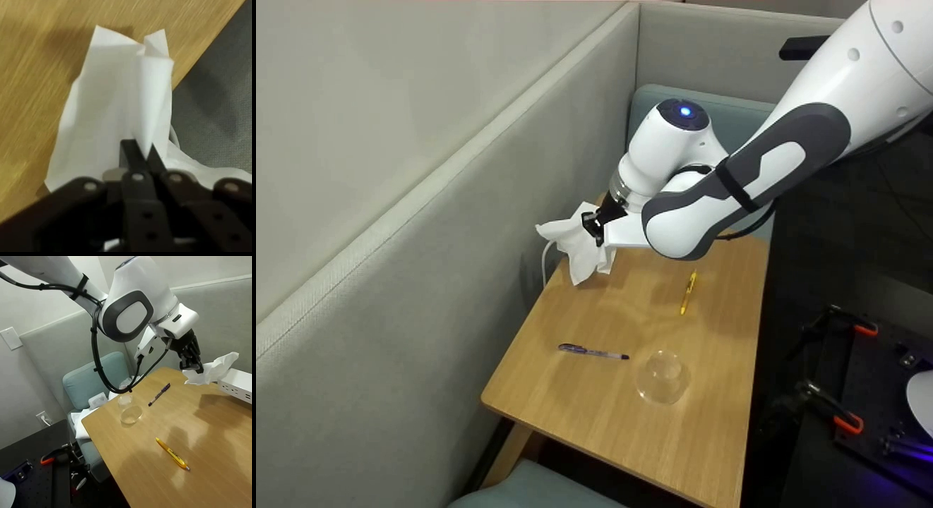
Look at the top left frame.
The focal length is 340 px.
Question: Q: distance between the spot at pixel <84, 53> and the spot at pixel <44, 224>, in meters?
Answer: Looks like 0.200 m.

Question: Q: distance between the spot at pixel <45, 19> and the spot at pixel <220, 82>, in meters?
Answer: Looks like 0.229 m.

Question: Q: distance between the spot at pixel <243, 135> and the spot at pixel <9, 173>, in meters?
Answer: Looks like 0.235 m.

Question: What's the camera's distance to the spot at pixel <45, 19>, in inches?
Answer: Looks like 9.8 in.

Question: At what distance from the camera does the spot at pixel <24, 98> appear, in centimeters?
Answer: It's 27.7 cm away.

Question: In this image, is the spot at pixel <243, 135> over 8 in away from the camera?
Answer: yep

